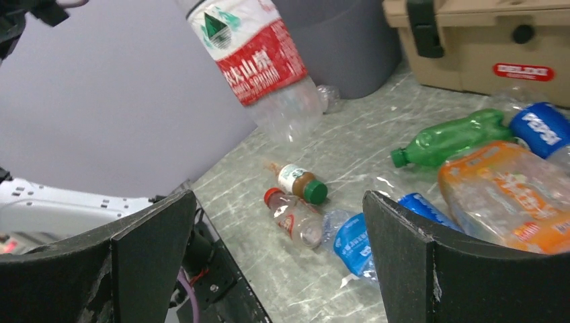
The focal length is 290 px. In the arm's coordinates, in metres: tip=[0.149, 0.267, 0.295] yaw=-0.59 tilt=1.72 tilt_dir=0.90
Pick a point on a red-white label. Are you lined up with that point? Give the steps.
Red-white label: pixel (238, 26)
Going straight down, the gripper lands: below the image
Error right in the image ≈ -0.005 m
Error up in the image ≈ 0.119 m
Image right, in the arm's axes = (cos(yaw), sin(yaw)) = (cos(-0.59), sin(-0.59)) = (0.831, -0.556)
Image up, in the arm's axes = (-sin(yaw), cos(yaw)) = (0.556, 0.831)
Move = error right × image right + error up × image up = -0.005 × (0.831, -0.556) + 0.119 × (0.556, 0.831) = (0.062, 0.102) m
New position = tip + move = (0.149, 0.267) + (0.062, 0.102) = (0.211, 0.369) m
Distance to move = √(0.062² + 0.102²) = 0.119 m
Lined up (within 0.02 m)? 0.119 ≥ 0.02, so no
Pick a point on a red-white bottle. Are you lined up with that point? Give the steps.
Red-white bottle: pixel (298, 218)
Going straight down, the gripper lands: below the image
Error right in the image ≈ -0.097 m
Error up in the image ≈ 0.178 m
Image right, in the arm's axes = (cos(yaw), sin(yaw)) = (cos(-0.59), sin(-0.59)) = (0.831, -0.556)
Image up, in the arm's axes = (-sin(yaw), cos(yaw)) = (0.556, 0.831)
Move = error right × image right + error up × image up = -0.097 × (0.831, -0.556) + 0.178 × (0.556, 0.831) = (0.018, 0.202) m
New position = tip + move = (0.149, 0.267) + (0.018, 0.202) = (0.167, 0.469) m
Distance to move = √(0.018² + 0.202²) = 0.203 m
Lined up (within 0.02 m)? 0.203 ≥ 0.02, so no
